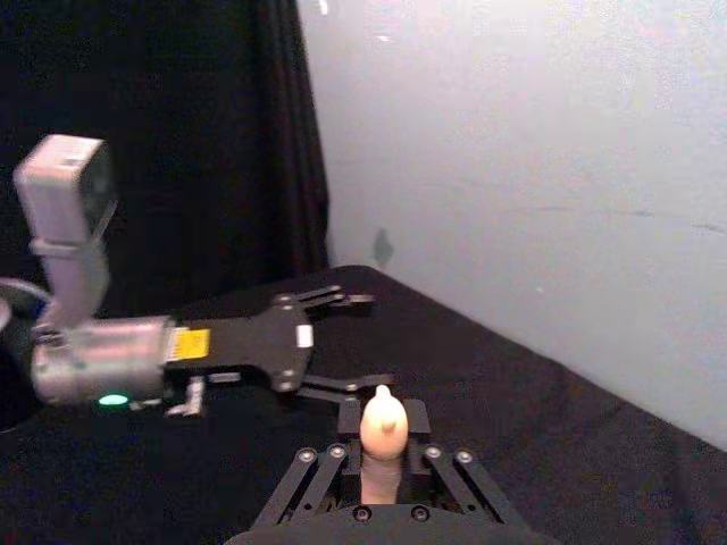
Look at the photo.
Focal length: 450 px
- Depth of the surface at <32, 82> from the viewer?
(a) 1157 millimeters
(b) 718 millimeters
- (b) 718 millimeters
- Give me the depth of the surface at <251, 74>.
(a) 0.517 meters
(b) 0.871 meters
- (b) 0.871 meters
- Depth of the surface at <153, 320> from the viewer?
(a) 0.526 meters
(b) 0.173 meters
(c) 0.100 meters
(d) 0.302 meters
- (d) 0.302 meters
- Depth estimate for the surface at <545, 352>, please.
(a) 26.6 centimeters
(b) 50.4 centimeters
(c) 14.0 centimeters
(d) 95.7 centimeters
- (b) 50.4 centimeters
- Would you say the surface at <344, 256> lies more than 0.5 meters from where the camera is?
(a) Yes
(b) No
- (a) Yes
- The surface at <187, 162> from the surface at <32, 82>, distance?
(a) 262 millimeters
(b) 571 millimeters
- (a) 262 millimeters
